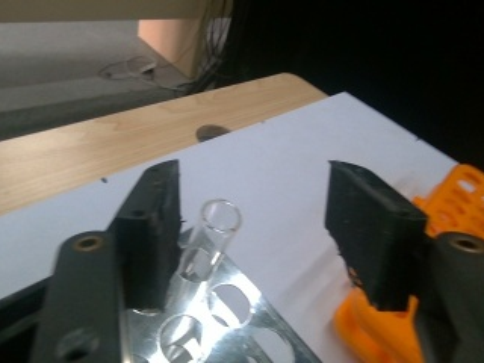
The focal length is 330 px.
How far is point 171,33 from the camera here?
5.731 feet

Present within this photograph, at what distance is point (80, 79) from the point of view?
1.552m

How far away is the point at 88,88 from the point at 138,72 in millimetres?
318

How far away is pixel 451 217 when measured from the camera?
269 millimetres

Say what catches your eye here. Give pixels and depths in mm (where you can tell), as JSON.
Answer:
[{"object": "metal rack", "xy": [233, 318], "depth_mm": 131}, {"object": "clear glass tube", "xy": [214, 230]}]

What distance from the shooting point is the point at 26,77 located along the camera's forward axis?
1.445 meters

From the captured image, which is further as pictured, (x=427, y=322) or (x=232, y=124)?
(x=232, y=124)

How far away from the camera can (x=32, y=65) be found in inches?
60.11

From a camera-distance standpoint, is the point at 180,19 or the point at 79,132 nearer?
the point at 79,132

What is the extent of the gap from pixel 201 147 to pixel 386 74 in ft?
3.093

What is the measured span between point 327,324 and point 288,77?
0.422 meters

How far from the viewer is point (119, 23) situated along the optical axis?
212.3 centimetres

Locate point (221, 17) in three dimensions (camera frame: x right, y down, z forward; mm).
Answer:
(-98, -771, 1532)

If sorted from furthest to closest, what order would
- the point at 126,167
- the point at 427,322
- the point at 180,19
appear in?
the point at 180,19
the point at 126,167
the point at 427,322

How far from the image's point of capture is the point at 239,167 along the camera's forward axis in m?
0.318

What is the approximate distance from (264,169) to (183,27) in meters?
1.578

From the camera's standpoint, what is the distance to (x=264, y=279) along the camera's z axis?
0.772 ft

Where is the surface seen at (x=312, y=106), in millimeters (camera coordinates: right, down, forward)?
(94, -101, 451)
